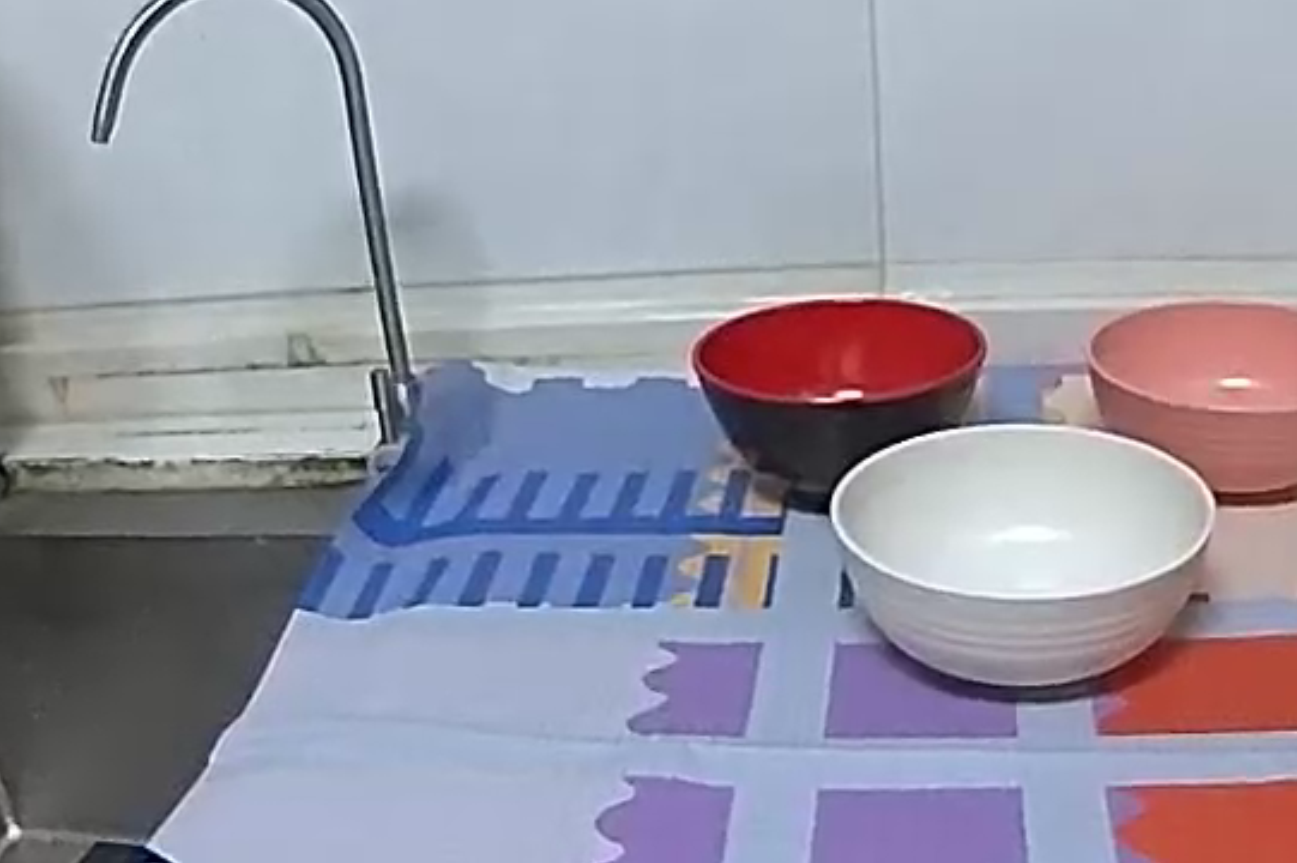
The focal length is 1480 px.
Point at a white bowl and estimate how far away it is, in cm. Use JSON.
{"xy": [1070, 542], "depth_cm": 52.7}
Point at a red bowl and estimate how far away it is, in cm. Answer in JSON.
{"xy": [871, 401], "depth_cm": 54.8}
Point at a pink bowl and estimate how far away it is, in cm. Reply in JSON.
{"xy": [1190, 358], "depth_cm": 64.5}
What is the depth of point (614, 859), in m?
0.407
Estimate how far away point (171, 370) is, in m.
0.740
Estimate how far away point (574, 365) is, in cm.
72.5
